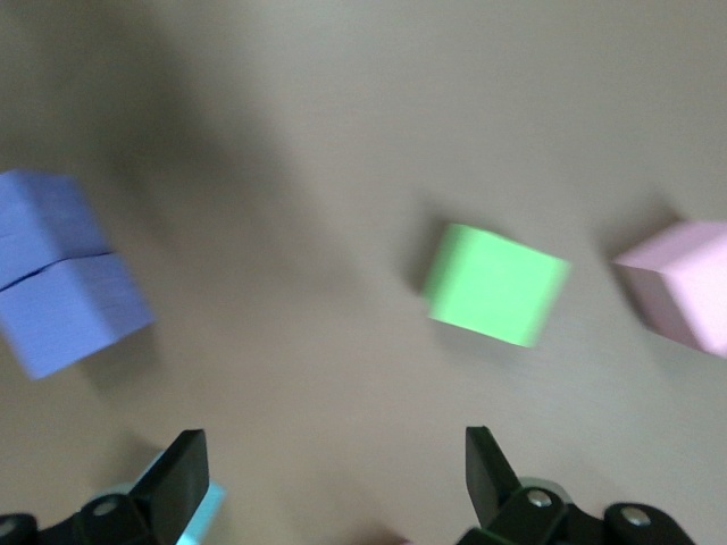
**For a viewer looking at a mirror reflection of this photo, which item sits on the right-hand side, the green block near [493, 286] or the pink cube near [675, 273]?**
the green block

**Which side of the purple block near [72, 309] would you tap to send it away from the middle of the picture, left or right?**
right

**If the robot pushed the green block near [493, 286] sideways toward the purple block near [72, 309], would it push to the right or left, as seen by the camera?**
left

**If the pink cube near [675, 273] gets towed away from the middle of the image, which side goes first, left or right?**
right

